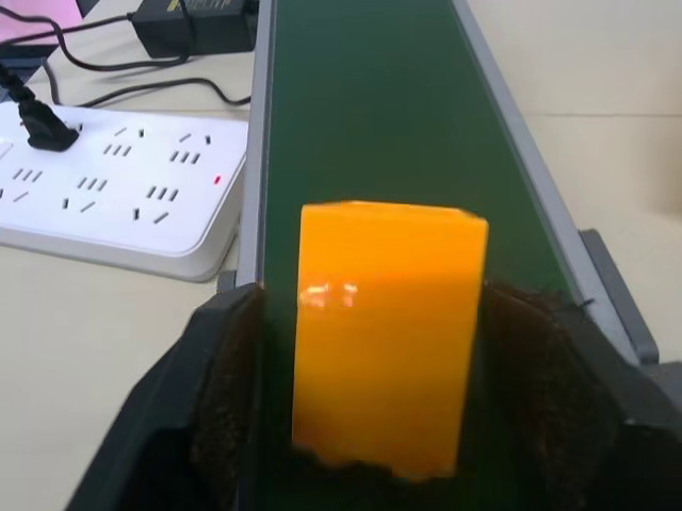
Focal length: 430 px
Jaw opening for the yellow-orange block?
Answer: about 3.6cm
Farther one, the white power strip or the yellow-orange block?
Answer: the white power strip
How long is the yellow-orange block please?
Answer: about 5.4cm
